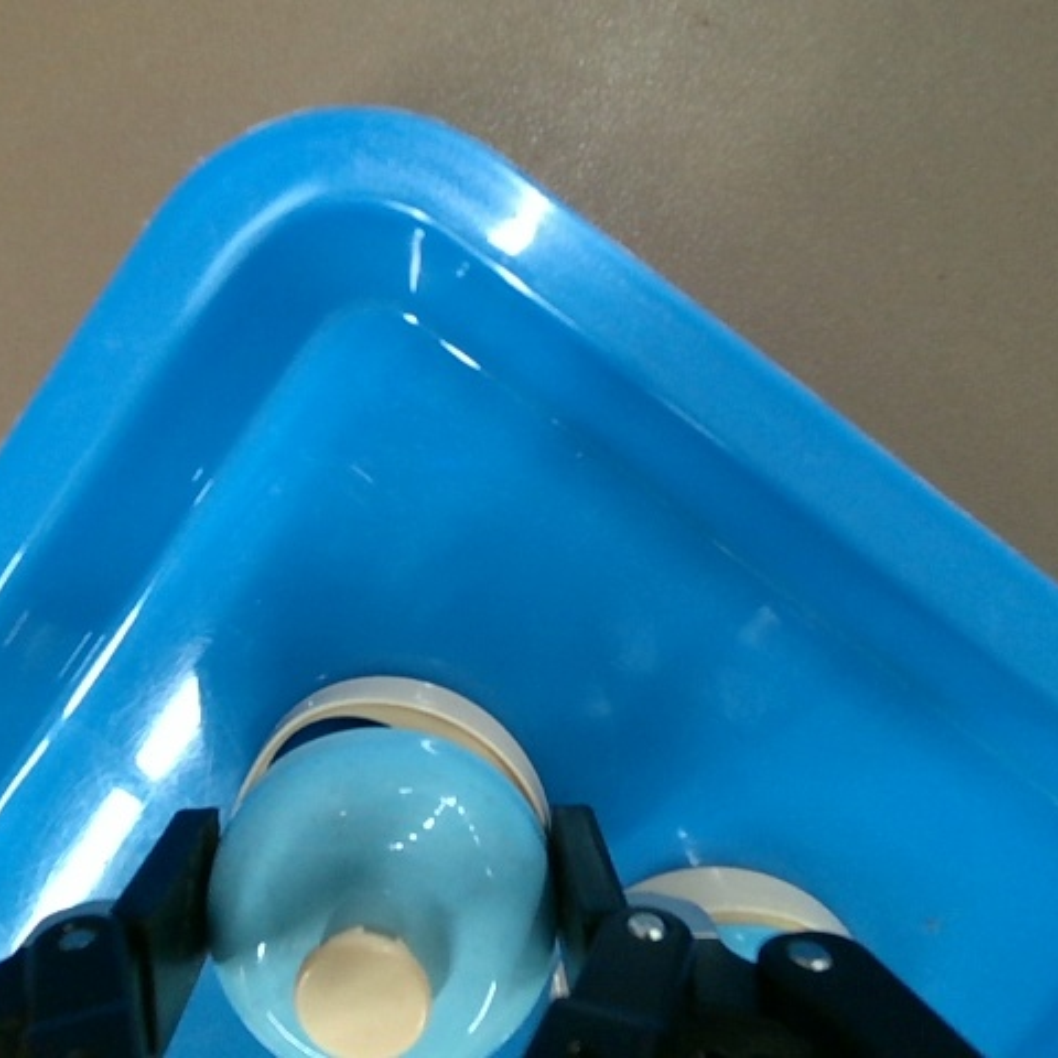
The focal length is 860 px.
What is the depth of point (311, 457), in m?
0.16
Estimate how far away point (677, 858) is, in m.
0.17
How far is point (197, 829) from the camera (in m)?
0.14
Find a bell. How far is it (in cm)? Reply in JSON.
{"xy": [380, 884], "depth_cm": 12.2}
